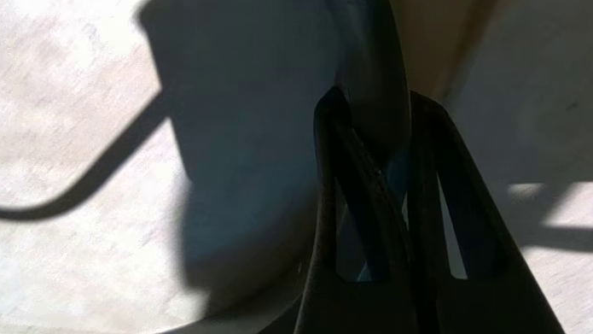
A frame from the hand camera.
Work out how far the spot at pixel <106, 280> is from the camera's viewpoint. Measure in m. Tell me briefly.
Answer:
The spot at pixel <106, 280> lies at roughly 0.18 m from the camera.
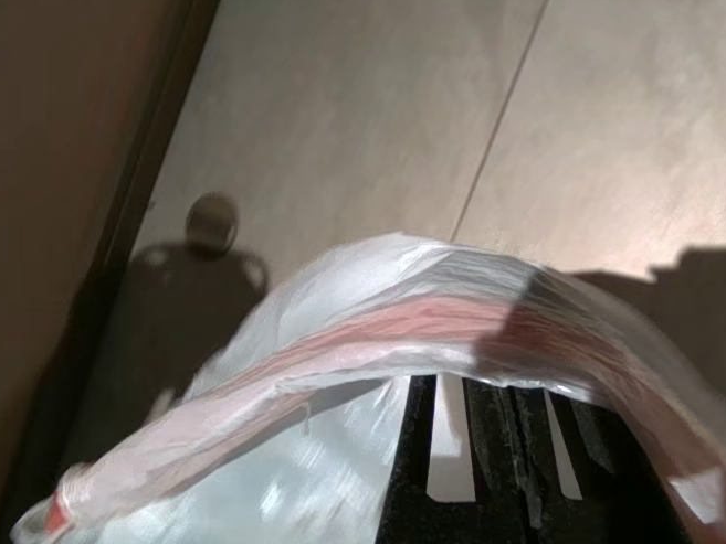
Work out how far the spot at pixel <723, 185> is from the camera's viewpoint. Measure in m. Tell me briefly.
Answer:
The spot at pixel <723, 185> lies at roughly 0.44 m from the camera.
